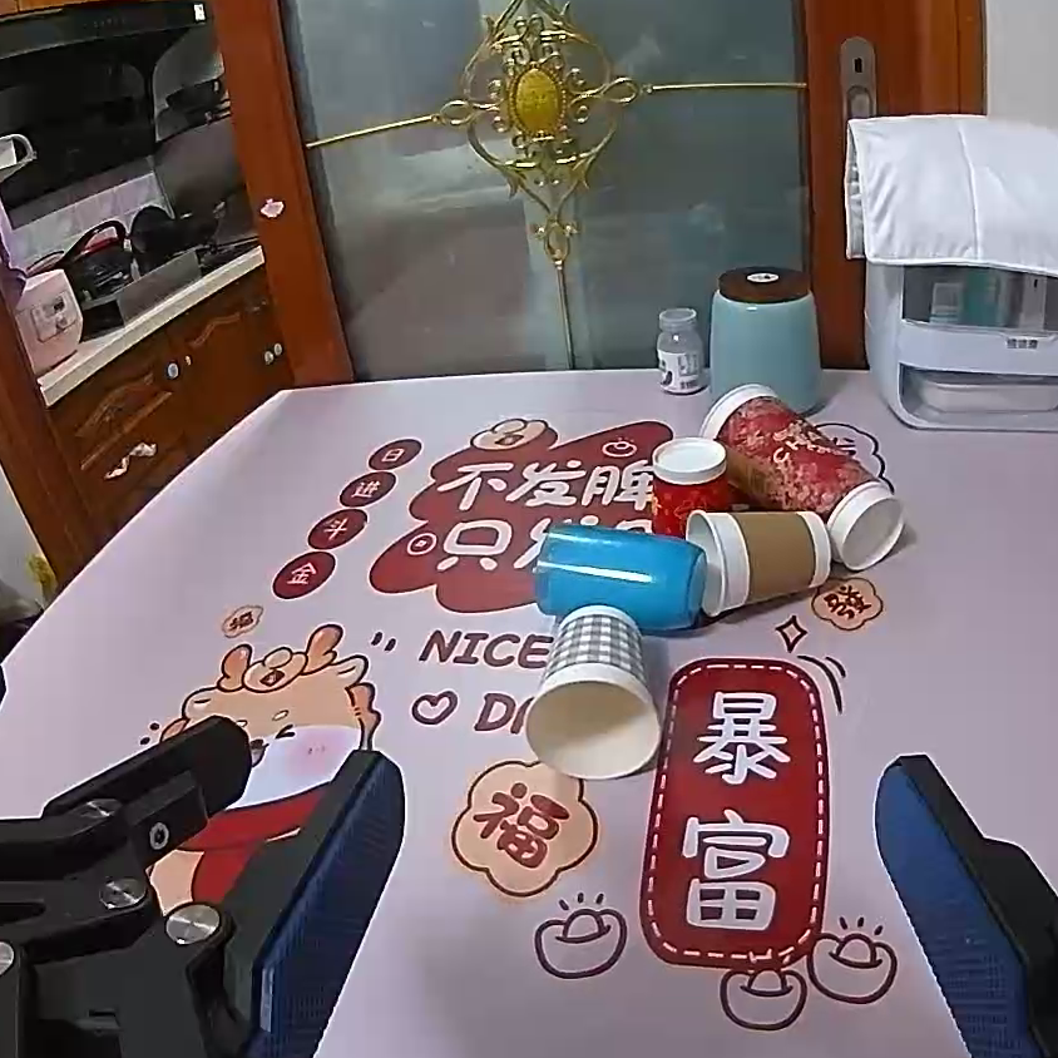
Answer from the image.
**Question:** If this image had been mistakenly mirrored left-to-right, on which side of the checked cup at pixel (601,692) would the long red patterned cup at pixel (795,463) appear, left or right?
**Answer:** left

**Question:** From which side should air be blown at the brown cup at pixel (764,557) to move it toward the photo's middle, left or right?
**Answer:** right

**Question:** Facing the lens head-on, would the long red patterned cup at pixel (795,463) be off to your right or left?
**Answer:** left

**Question:** To shrink the gap between the brown cup at pixel (764,557) and the checked cup at pixel (601,692), which way in the picture should the brown cup at pixel (764,557) be slid, left or right?
**Answer:** left

